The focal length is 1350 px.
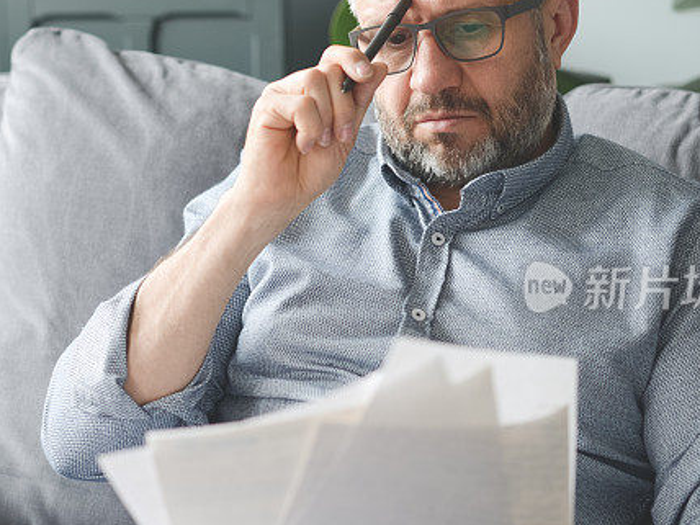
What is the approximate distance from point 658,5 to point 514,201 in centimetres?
166

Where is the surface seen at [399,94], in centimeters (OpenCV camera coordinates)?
(5, -16, 131)

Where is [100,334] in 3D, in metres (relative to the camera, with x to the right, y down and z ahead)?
(-0.24, 0.07, 1.28)

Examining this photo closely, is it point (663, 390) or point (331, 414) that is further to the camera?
point (663, 390)

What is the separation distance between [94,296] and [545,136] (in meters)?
0.54

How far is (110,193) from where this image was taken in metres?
1.57

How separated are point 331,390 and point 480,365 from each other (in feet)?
1.57

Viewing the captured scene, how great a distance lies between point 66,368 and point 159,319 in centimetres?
12

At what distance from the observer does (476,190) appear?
1294 mm

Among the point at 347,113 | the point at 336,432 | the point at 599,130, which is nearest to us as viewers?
the point at 336,432

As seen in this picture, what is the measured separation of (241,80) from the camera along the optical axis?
1647 millimetres

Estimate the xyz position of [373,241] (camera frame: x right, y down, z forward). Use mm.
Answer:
(23, -21, 1338)

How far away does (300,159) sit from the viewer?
1.24 m

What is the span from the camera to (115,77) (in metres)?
1.66

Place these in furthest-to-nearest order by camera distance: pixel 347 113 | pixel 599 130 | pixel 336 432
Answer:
pixel 599 130 → pixel 347 113 → pixel 336 432

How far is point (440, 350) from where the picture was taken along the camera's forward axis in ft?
2.66

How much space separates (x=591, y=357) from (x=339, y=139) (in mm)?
299

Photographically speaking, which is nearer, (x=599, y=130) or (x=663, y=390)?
(x=663, y=390)

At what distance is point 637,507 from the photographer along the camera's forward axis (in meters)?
1.28

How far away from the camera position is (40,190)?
5.26 feet

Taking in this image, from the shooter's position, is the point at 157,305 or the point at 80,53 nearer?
the point at 157,305

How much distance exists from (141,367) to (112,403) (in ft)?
0.14

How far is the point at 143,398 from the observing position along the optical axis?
1267mm
